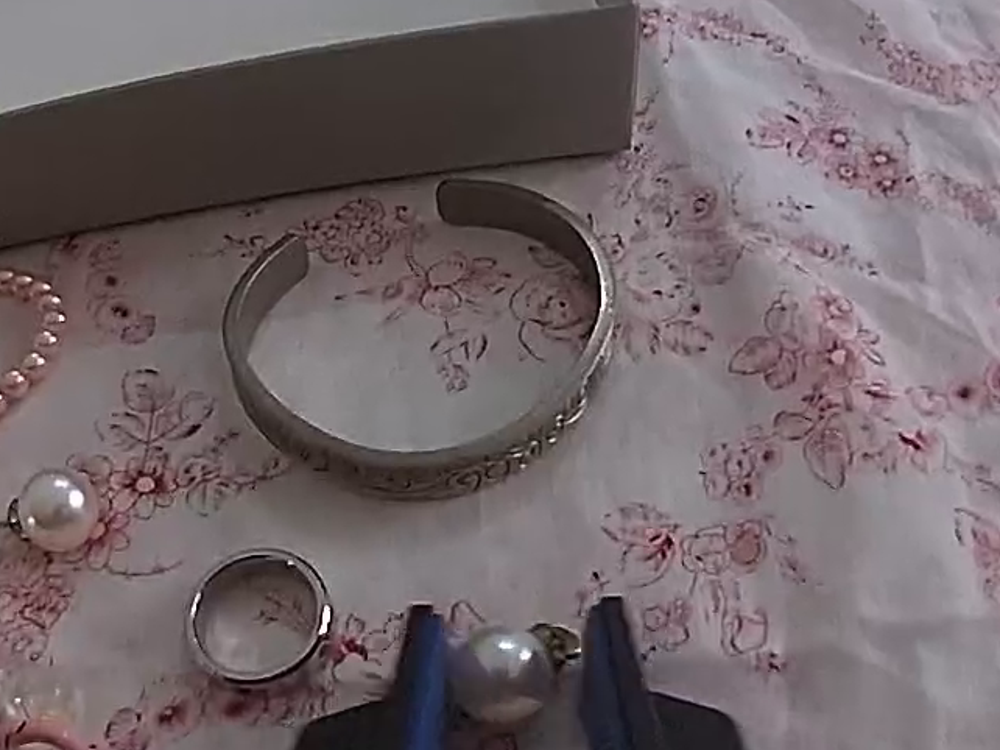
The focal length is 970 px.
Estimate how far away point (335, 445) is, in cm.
14.1
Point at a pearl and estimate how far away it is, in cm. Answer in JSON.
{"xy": [497, 672], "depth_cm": 11.7}
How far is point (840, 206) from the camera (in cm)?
18.3
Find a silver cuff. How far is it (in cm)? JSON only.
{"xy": [471, 200], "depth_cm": 18.0}
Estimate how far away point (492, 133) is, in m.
0.184
